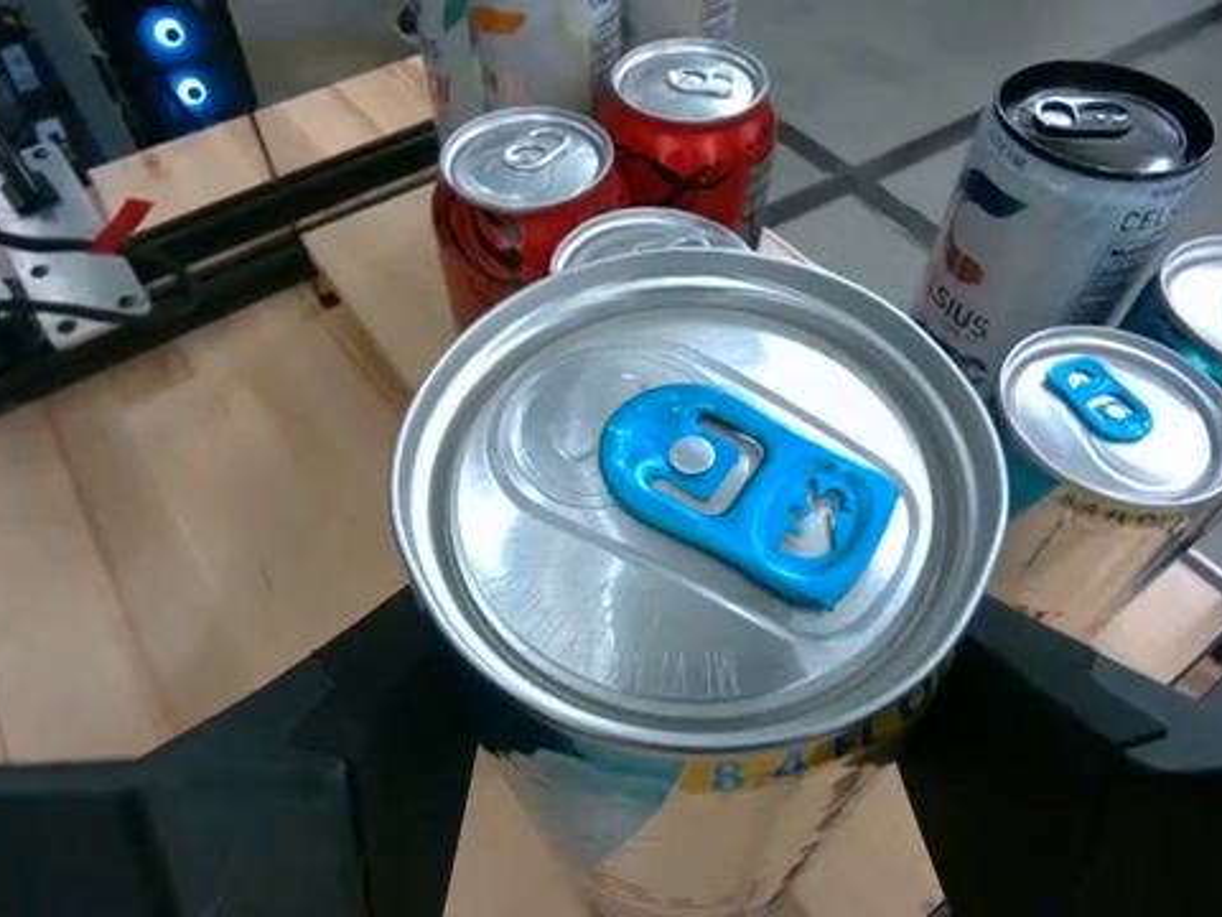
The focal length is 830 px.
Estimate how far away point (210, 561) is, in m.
0.36
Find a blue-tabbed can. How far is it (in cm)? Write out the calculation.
Position in the image: (701, 510)
Edges: (474, 675), (999, 444)
Apparent size = √((999 − 474)² + (675 − 444)²) = 574 px
Real size ≈ 4.7 cm
Distance = focal length × real size ÷ apparent size = 830 × 4.7 ÷ 574 = 6.8 cm
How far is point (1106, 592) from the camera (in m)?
0.20
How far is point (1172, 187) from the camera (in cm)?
20.0
